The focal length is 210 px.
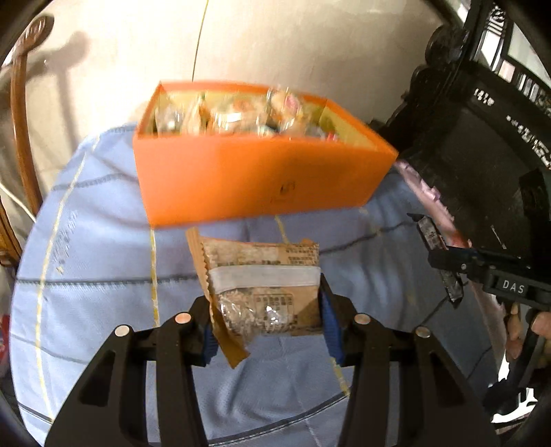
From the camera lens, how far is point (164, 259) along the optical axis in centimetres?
20.1

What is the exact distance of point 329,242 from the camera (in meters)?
0.27

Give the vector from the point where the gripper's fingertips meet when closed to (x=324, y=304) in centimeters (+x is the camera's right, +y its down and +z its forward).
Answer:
(2.5, 0.3, -3.6)

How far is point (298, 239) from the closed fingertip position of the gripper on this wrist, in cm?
14.1

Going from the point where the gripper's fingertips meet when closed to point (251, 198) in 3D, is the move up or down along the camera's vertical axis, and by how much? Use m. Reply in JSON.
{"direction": "up", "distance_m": 0.066}

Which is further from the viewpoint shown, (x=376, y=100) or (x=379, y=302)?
(x=376, y=100)

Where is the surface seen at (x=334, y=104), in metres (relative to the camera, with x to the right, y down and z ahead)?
(0.131, -0.257, 0.379)

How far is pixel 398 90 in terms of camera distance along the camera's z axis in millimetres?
410

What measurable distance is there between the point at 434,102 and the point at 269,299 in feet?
1.94

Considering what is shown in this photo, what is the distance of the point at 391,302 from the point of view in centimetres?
23.3

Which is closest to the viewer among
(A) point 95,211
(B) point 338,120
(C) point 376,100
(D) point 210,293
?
(D) point 210,293

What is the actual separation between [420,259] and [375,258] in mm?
114

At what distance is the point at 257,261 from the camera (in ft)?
0.33

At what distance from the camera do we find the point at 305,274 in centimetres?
10.3

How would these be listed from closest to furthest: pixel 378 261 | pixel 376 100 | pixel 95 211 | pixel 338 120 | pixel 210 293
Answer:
pixel 210 293 < pixel 95 211 < pixel 378 261 < pixel 338 120 < pixel 376 100

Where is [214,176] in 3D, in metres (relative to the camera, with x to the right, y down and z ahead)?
(-0.054, -0.047, 0.190)

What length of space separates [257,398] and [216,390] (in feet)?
0.12

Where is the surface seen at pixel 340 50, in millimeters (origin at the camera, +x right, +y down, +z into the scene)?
(144, -374, 316)

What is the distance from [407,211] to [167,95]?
50.9 centimetres

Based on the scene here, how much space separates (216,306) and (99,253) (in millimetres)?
191

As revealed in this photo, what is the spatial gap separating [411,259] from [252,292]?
0.32 m

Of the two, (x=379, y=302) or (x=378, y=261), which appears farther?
(x=378, y=261)

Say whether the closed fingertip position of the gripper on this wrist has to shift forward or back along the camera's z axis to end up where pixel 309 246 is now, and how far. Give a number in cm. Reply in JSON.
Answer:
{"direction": "back", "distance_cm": 2.0}

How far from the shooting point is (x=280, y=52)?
0.31 metres

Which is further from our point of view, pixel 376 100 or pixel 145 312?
pixel 376 100

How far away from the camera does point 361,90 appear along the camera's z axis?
1.324ft

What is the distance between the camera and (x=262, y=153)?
19.0cm
